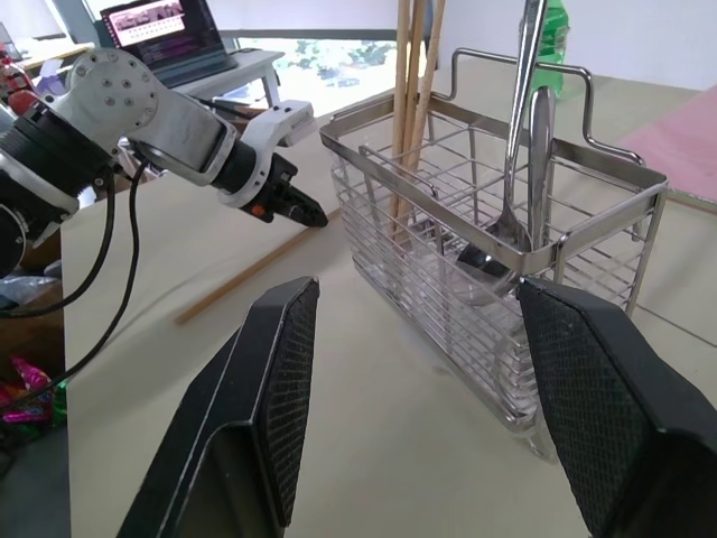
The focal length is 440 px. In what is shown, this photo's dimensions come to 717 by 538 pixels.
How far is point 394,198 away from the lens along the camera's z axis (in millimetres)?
283

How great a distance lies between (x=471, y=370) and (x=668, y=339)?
131 mm

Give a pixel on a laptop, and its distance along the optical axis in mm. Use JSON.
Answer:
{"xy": [168, 28], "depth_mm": 1239}

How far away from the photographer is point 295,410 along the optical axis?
73mm

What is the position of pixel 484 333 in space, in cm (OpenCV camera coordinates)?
(7.0, 3.5, 23.6)

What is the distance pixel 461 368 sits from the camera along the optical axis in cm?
29.2

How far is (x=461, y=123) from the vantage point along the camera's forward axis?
0.297 m

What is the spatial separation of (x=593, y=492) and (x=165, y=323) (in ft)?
1.281

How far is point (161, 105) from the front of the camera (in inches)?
12.43

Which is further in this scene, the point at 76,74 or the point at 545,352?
the point at 76,74

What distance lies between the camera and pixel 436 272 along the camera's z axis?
10.22 inches

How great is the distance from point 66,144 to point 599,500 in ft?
1.113

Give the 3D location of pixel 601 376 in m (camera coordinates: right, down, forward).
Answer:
(0.037, 0.016, 0.066)

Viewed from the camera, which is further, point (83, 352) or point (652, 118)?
point (652, 118)

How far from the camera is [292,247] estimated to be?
0.452 meters

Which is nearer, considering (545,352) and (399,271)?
(545,352)

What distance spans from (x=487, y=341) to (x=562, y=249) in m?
0.094

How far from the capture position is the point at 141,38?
1.228 metres
